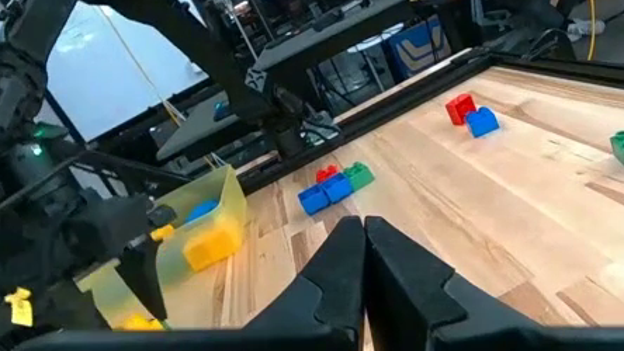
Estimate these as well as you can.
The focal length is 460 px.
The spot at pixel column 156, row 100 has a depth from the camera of 342.0 cm.
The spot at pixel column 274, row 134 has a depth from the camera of 76.5 cm.
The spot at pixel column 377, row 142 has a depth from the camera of 70.2 cm.
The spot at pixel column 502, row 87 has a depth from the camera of 65.5 cm.
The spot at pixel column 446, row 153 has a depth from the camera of 55.2 cm.
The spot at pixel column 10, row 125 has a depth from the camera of 37.4 cm.
